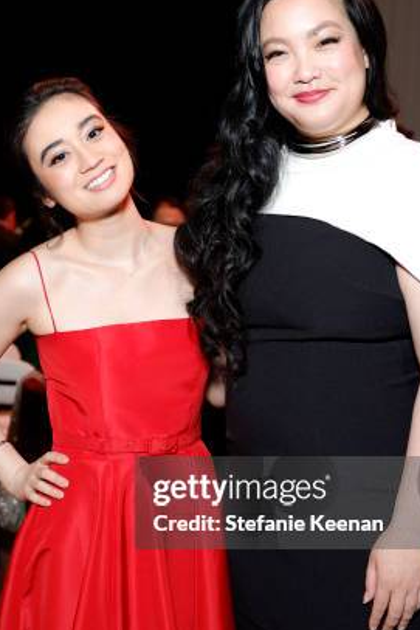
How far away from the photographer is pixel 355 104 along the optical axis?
1.66 meters

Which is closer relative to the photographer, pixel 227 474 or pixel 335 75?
pixel 335 75

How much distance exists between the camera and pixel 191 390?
76.8 inches

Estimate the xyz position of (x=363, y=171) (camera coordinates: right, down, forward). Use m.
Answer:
(0.24, -0.22, 1.65)

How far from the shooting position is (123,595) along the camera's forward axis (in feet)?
6.07

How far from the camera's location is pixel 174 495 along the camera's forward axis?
192 cm

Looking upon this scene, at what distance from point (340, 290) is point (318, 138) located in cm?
25

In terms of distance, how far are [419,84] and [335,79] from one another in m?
7.64

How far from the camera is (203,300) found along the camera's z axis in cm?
180

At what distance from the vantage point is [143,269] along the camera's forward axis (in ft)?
6.44

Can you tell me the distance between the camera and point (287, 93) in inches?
64.6

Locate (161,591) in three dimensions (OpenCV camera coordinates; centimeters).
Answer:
(-8, 48, 185)

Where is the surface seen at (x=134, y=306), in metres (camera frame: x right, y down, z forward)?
(-0.14, -0.02, 1.92)

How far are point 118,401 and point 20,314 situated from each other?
0.79ft

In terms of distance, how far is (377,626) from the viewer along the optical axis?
1.72 m

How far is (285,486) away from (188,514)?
8.6 inches

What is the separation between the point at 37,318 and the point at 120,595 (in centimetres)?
51

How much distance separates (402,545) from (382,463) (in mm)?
143

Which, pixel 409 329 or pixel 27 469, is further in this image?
pixel 27 469

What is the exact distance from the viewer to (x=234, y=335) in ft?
5.79
